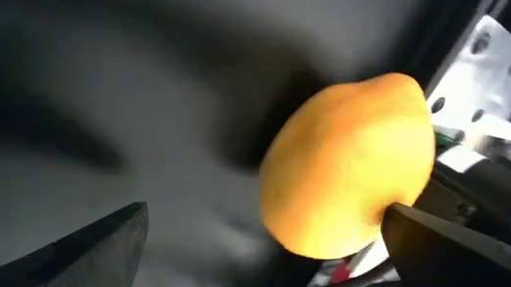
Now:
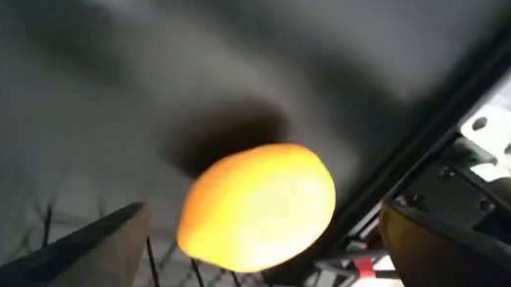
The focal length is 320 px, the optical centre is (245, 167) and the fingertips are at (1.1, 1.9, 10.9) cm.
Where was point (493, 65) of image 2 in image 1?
[439, 33]
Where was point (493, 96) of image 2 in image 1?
[450, 69]
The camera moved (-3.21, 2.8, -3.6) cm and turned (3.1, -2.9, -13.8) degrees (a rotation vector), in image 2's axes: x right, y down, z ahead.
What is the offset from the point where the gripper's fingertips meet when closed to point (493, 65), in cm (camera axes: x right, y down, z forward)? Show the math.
In image 1: (439, 33)
Lens distortion: small
Without the rotation = (439, 33) rotated by (-3.1, 2.9, 13.8) degrees = (483, 101)
Disparity in y = 101 - 65 = 36 px
Pixels from centre = 101 - 167 = -66 px
Depth = (focal length * move down - pixels from centre * move ahead) / disparity = (320 * 2.8 - (-66) * (-3.6)) / 36 = (896 - 237.6) / 36 = 658.4 / 36 = 18.3 cm
Right of the camera ~ 14.4 cm
Down from the camera ~ -5.9 cm
Offset = (right, down, depth) - fingertips = (14.4, -5.9, 18.3) - (1.1, 1.9, 10.9) = (13.3, -7.8, 7.4) cm
Between the fingers? no
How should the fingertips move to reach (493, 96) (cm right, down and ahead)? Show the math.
In image 1: (450, 69)
Lens distortion: small
Without the rotation = (450, 69) rotated by (-3.1, 2.9, 13.8) degrees = (487, 139)
Disparity in y = 139 - 96 = 43 px
Pixels from centre = 139 - 167 = -28 px
Depth = (focal length * move down - pixels from centre * move ahead) / disparity = (320 * 2.8 - (-28) * (-3.6)) / 43 = (896 - 100.8) / 43 = 795.2 / 43 = 18.5 cm
Right of the camera ~ 14.6 cm
Down from the camera ~ -4.2 cm
Offset = (right, down, depth) - fingertips = (14.6, -4.2, 18.5) - (1.1, 1.9, 10.9) = (13.5, -6.1, 7.6) cm
Between the fingers? no
